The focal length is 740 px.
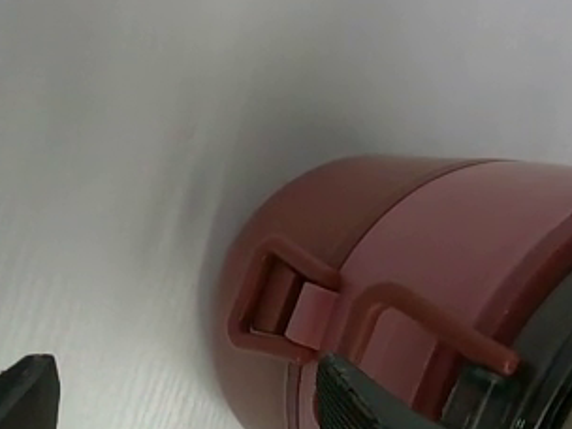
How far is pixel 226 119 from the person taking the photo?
0.311 metres

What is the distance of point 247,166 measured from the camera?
1.043ft

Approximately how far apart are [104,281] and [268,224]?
7.1 cm

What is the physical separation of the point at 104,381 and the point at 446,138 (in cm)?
19.4

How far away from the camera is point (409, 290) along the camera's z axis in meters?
0.179

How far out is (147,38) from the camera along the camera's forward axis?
292mm

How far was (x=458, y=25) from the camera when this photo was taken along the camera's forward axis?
0.358m

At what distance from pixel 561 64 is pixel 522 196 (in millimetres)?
215

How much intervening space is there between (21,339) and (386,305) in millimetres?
168

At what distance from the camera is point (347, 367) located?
13.6 centimetres

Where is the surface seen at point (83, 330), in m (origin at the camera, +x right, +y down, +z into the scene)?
(-0.083, 0.048, 0.293)

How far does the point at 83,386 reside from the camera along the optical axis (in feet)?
0.971

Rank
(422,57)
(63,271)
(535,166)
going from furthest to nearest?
1. (422,57)
2. (63,271)
3. (535,166)

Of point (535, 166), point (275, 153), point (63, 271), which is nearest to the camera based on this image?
point (535, 166)

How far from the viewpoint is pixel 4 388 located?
4.53 inches

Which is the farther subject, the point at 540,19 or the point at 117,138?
the point at 540,19

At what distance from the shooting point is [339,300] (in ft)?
0.674

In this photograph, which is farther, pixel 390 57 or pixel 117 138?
pixel 390 57

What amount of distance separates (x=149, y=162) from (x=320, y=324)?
12.3 centimetres

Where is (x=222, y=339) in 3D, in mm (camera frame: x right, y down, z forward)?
(-27, 53, 309)

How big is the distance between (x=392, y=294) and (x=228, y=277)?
0.465 ft

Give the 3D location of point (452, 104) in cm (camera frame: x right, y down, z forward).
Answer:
(7.6, -5.0, 36.2)

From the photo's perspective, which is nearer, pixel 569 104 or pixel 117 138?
pixel 117 138
